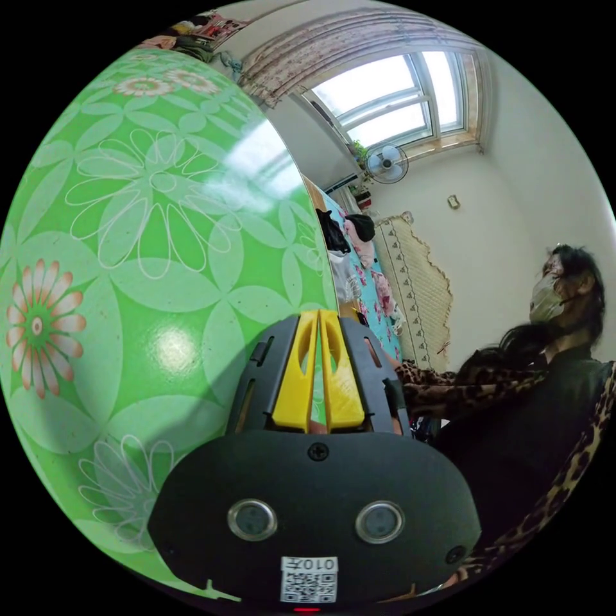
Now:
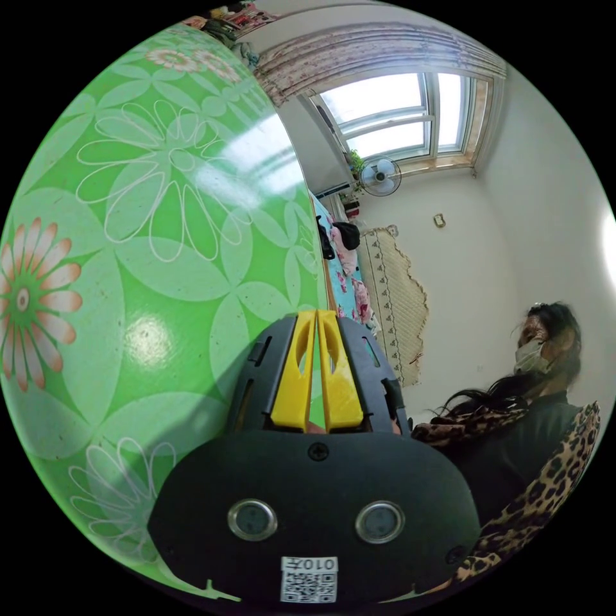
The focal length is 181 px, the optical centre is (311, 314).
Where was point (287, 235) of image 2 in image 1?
[284, 235]
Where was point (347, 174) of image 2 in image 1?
[353, 166]
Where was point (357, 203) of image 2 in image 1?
[368, 193]
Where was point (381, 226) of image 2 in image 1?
[395, 214]
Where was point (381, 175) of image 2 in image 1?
[387, 162]
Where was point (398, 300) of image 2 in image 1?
[420, 289]
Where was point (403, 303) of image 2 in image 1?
[426, 291]
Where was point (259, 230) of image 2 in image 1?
[250, 235]
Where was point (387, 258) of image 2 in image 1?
[405, 246]
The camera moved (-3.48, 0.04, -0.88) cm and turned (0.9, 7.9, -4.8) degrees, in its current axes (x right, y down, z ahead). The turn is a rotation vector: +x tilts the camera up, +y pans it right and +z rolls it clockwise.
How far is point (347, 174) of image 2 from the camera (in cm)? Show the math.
Match in image 1: (353, 166)
Lens distortion: too large to triangulate
Depth ≈ 208.2 cm
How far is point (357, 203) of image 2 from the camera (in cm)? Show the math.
Match in image 1: (368, 193)
Lens distortion: too large to triangulate
Depth ≈ 274.3 cm
